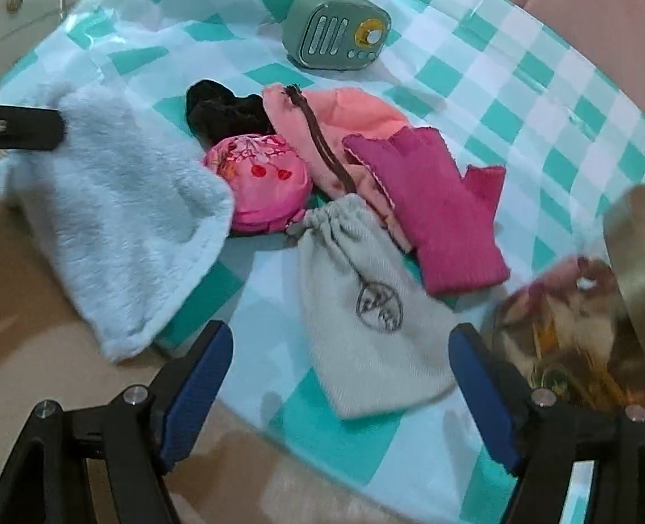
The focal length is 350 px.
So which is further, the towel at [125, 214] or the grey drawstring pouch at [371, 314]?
grey drawstring pouch

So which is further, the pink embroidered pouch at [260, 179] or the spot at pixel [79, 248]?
pink embroidered pouch at [260, 179]

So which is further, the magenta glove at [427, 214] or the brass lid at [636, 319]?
magenta glove

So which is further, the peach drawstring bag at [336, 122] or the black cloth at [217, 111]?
peach drawstring bag

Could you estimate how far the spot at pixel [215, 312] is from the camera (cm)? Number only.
17.6

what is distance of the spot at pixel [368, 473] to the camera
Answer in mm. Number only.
146

